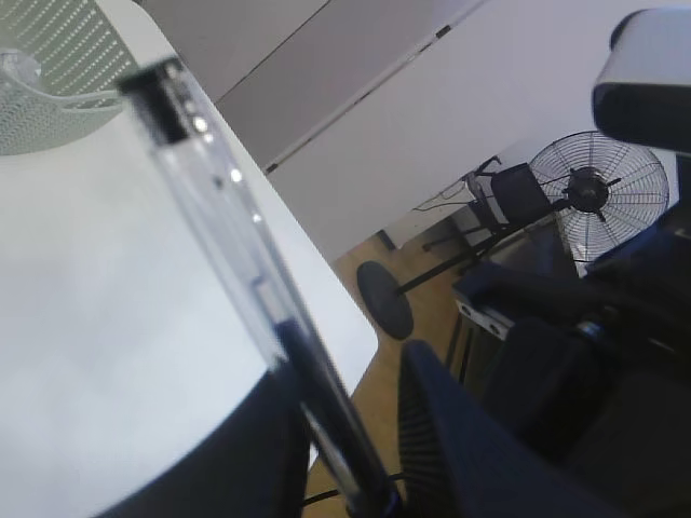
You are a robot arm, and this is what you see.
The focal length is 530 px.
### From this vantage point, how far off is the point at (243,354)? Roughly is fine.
Roughly 0.5 metres.

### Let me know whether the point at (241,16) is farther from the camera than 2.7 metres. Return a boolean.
False

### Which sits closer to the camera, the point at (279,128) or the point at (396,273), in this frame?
Going with the point at (279,128).

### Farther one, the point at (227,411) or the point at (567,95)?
My answer is the point at (567,95).

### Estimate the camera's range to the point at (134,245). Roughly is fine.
0.5 metres.

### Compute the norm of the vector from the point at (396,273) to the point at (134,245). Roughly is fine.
My estimate is 2.4 metres.

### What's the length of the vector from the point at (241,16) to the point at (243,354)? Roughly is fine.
Roughly 1.6 metres in a straight line.

